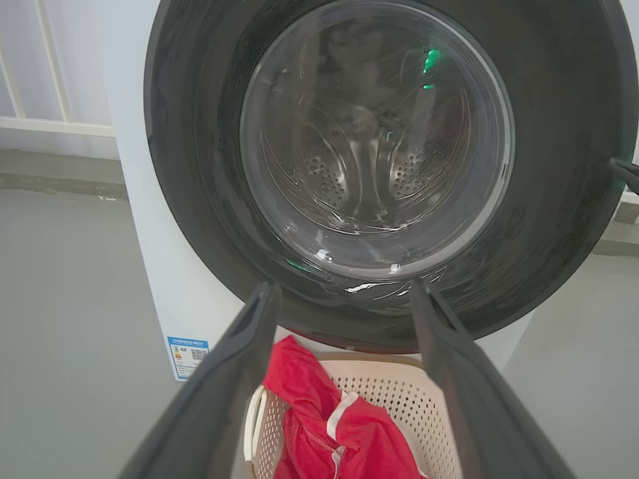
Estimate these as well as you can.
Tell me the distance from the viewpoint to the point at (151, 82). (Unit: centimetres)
Somewhere near 32.5 cm.
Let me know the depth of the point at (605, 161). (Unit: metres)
Close to 0.261 m.
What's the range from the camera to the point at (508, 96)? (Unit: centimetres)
Roughly 30.1 cm.
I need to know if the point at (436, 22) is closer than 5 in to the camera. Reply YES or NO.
NO
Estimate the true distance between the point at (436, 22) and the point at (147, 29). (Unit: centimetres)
About 28.2 cm apart.
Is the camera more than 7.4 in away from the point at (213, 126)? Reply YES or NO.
YES
